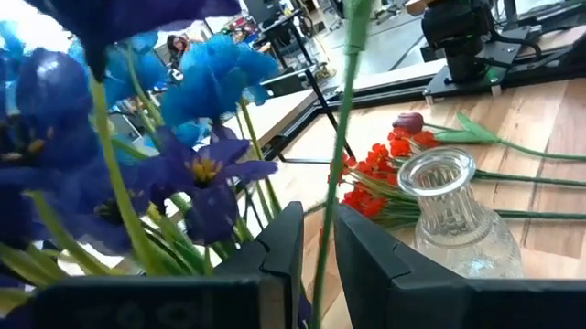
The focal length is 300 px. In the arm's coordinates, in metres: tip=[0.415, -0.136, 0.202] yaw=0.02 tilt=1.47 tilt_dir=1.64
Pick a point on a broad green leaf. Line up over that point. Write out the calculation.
Broad green leaf: pixel (471, 126)
Going straight down, the gripper lands: below the image
Gap right in the image ~ 0.185 m
Gap up in the image ~ 0.307 m
Image right, in the arm's axes = (cos(yaw), sin(yaw)) = (cos(0.02), sin(0.02)) = (1.000, 0.020)
Image up, in the arm's axes = (-sin(yaw), cos(yaw)) = (-0.020, 1.000)
Move = gap right * image right + gap up * image up = 0.185 * (1.000, 0.020) + 0.307 * (-0.020, 1.000) = (0.179, 0.311) m
Target = tip + move = (0.415, -0.136) + (0.179, 0.311) = (0.594, 0.175) m
Length of the move = sqrt(0.179**2 + 0.311**2) = 0.359 m
Lined up before the move (within 0.02 m)? 0.359 >= 0.02, so no
